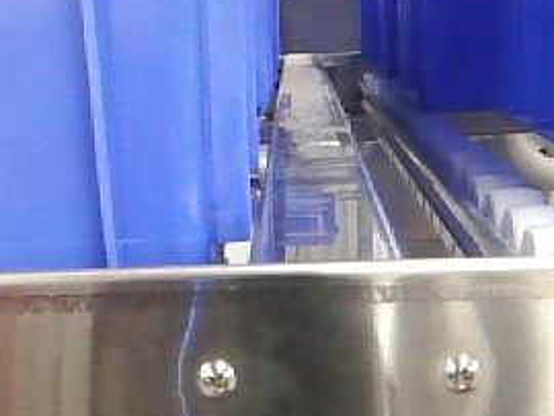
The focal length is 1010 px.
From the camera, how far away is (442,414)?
0.255 meters

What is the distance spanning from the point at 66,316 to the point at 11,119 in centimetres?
5.3

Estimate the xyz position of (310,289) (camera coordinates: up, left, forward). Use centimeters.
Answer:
(-2.1, -0.8, 25.5)

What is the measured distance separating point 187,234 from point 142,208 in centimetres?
1.3

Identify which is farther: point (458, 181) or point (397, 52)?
point (397, 52)

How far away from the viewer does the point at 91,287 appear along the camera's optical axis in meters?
0.265

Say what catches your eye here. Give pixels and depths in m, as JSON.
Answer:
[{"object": "roller track", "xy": [507, 189], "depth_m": 0.443}]

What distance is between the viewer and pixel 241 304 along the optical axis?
0.260 meters

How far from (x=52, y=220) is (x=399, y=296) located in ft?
0.290

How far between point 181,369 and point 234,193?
4.9 cm

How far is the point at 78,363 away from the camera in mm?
262

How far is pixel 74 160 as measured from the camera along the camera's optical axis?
253 millimetres

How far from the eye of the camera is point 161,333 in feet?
0.862

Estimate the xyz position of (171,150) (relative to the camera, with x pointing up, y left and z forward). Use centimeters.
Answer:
(1.4, 2.6, 25.2)

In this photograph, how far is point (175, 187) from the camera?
253 mm

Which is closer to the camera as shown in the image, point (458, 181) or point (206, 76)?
point (206, 76)

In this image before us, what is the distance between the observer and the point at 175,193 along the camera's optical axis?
0.831 ft

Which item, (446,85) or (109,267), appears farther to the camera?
(446,85)
